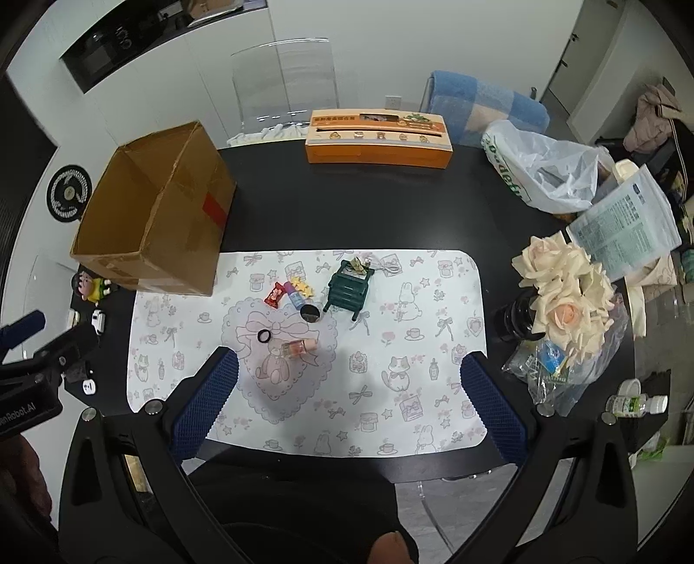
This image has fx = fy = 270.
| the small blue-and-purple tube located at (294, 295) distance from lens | 49.1 cm |
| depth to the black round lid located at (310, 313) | 48.2 cm |
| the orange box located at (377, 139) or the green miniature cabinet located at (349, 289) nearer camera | The green miniature cabinet |
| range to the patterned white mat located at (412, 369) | 45.7 cm |
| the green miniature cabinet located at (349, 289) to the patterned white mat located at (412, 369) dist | 18.7 cm |
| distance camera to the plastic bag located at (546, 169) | 55.2 cm |
